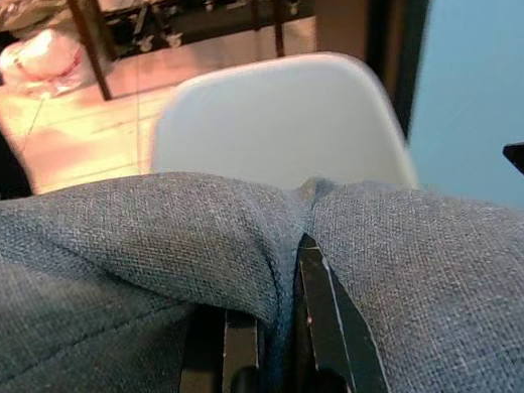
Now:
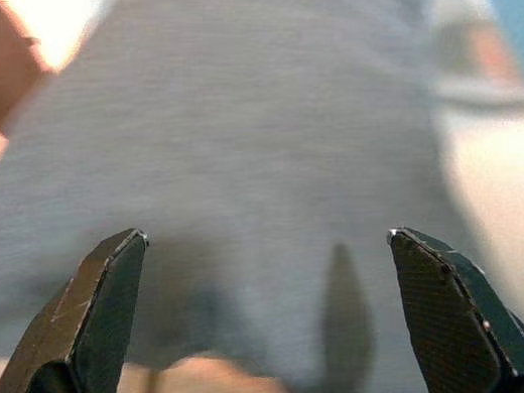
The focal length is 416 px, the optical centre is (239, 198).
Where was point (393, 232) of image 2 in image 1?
on the gripper
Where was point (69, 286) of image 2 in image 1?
on the gripper
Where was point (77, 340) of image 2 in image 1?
on the gripper
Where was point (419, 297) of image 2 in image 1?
on the gripper
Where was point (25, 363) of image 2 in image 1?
on the gripper
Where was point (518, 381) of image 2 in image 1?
on the gripper
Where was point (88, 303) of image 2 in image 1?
on the gripper
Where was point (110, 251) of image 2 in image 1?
on the gripper
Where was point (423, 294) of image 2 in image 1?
on the gripper
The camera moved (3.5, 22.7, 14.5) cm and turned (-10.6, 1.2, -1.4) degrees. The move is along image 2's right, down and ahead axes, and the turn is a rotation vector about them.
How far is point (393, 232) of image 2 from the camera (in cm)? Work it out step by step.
In image 1: it moves with the camera, so can't triangulate
Estimated depth: about 10.9 cm
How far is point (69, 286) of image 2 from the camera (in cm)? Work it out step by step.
In image 1: it moves with the camera, so can't triangulate
Estimated depth: about 8.2 cm
